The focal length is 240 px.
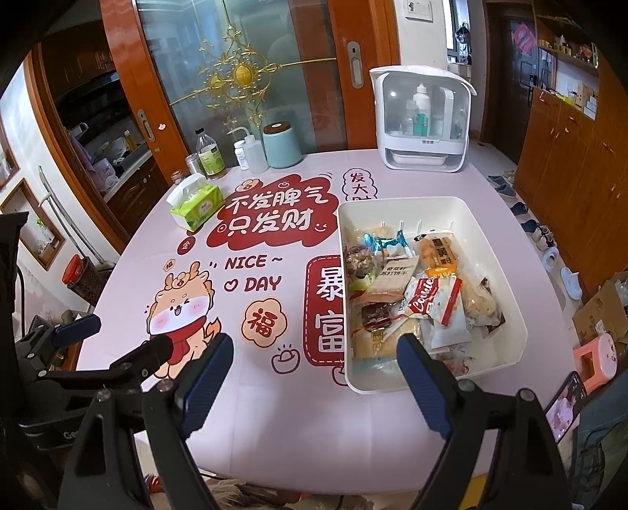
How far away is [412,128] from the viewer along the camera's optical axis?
20.11 inches

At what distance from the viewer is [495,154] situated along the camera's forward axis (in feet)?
6.636

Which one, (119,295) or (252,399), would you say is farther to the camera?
(119,295)

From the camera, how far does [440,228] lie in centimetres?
42.9

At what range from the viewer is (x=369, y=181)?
1.939 feet

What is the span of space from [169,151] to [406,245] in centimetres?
91.8

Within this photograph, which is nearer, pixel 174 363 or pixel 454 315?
pixel 454 315

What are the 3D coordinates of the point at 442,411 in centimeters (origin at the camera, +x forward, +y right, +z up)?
(6.5, 4.5, -5.0)

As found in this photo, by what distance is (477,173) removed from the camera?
1.860 feet

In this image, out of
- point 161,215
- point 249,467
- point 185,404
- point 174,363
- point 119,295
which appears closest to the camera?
point 185,404

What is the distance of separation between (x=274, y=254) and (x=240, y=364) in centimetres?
22.6

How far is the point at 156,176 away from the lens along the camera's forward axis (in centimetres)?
149.3

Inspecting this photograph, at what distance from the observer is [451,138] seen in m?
0.490

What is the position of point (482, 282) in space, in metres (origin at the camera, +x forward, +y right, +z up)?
(0.313, 0.265, -0.019)

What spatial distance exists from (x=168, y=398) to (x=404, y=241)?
1.276 feet

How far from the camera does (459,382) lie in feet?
0.242

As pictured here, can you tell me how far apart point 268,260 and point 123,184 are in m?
1.506
